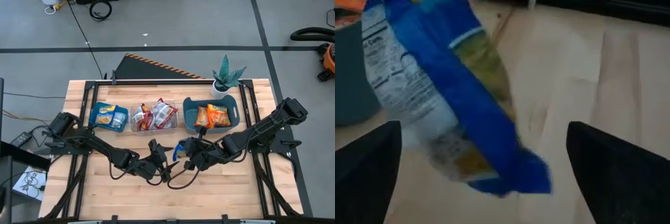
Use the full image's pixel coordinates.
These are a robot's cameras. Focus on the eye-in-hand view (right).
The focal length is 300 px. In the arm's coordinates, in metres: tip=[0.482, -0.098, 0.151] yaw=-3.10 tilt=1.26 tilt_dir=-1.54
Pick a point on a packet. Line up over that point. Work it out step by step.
Packet: pixel (441, 92)
Spot straight below the gripper: (490, 138)
Gap right in the picture ≈ -0.018 m
Gap up in the picture ≈ 0.002 m
Picture right, in the arm's axes = (cos(yaw), sin(yaw)) = (cos(-3.10), sin(-3.10)) = (-0.999, -0.042)
Picture up, in the arm's axes = (-sin(yaw), cos(yaw)) = (0.042, -0.999)
Move = gap right * picture right + gap up * picture up = -0.018 * (-0.999, -0.042) + 0.002 * (0.042, -0.999) = (0.018, -0.001) m
Goal = tip + move = (0.482, -0.098) + (0.018, -0.001) = (0.500, -0.099) m
Distance to move = sqrt(0.018^2 + (-0.001)^2) = 0.018 m
Lined up before the move (within 0.02 m)? 0.018 < 0.02, so yes
